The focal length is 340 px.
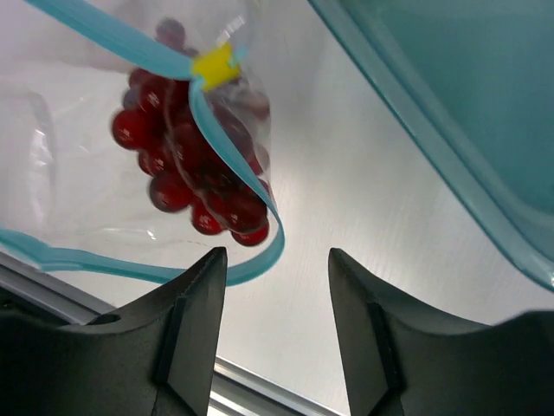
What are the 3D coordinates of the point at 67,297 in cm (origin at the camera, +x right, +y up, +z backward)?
(-27.4, -11.0, -43.0)

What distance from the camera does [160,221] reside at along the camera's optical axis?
1.183 feet

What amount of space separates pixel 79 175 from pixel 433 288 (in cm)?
39.0

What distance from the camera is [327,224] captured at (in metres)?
0.30

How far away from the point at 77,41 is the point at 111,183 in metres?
0.16

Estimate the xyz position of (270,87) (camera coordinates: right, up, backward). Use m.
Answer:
(-0.009, 0.109, -0.296)

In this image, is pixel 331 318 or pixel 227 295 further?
pixel 227 295

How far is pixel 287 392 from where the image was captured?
340 millimetres

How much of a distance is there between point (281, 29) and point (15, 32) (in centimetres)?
33.1

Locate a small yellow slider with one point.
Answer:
[215, 65]

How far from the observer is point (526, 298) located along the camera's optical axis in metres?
0.25

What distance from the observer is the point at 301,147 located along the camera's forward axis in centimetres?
29.5

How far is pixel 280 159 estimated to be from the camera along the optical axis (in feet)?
0.99

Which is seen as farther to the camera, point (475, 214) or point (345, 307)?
point (475, 214)

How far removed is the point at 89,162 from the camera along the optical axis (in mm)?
382

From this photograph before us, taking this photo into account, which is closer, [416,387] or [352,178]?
[416,387]

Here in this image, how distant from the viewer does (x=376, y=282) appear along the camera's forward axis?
0.10m

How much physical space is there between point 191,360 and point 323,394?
0.907 ft
